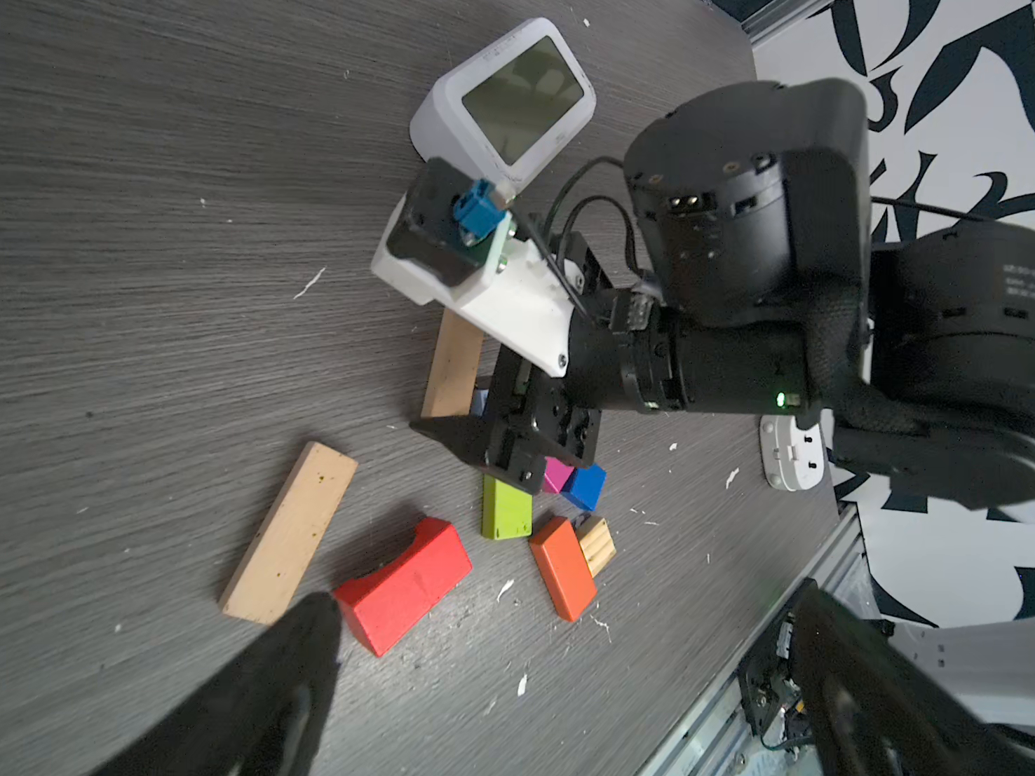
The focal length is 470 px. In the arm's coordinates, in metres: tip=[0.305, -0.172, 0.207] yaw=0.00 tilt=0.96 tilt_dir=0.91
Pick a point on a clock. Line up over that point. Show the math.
Clock: at (505, 96)
Where the gripper would land: (309, 536)
Gap right in the picture ≈ 0.076 m
Gap up in the picture ≈ 0.245 m
Picture right, in the arm's axes = (cos(yaw), sin(yaw)) = (cos(0.00), sin(0.00)) = (1.000, 0.000)
Picture up, in the arm's axes = (-sin(yaw), cos(yaw)) = (0.000, 1.000)
Move = gap right · picture right + gap up · picture up = 0.076 · (1.000, 0.000) + 0.245 · (0.000, 1.000) = (0.076, 0.245) m
Goal = tip + move = (0.305, -0.172) + (0.076, 0.245) = (0.381, 0.073) m
Length of the move = √(0.076² + 0.245²) = 0.257 m
Lined up before moving (within 0.02 m)? 0.257 ≥ 0.02, so no
